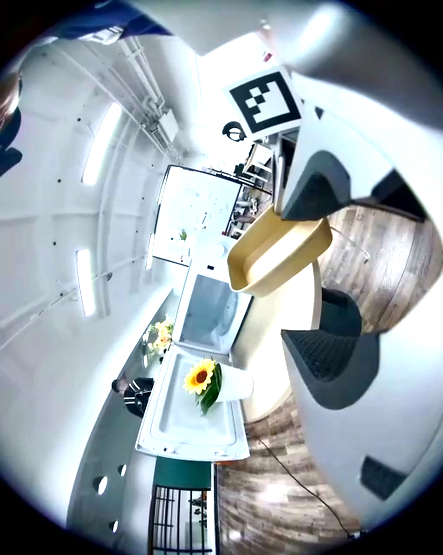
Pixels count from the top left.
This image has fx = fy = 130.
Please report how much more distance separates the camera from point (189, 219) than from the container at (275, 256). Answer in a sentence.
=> Subtracting the depth of the container at (275, 256) from that of point (189, 219) gives 1.32 meters.
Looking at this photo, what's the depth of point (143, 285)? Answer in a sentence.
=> From the viewpoint of this photo, point (143, 285) is 4.97 meters away.
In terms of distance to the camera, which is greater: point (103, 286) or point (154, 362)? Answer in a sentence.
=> Looking at point (103, 286) and point (154, 362), the one further back is point (154, 362).
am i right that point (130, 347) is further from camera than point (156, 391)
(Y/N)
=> Y
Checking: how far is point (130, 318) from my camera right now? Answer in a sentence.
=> Point (130, 318) appears at a camera distance of 3.56 meters.
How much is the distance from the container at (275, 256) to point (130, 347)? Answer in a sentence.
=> Going straight from the container at (275, 256) to point (130, 347) covers 4.10 meters.
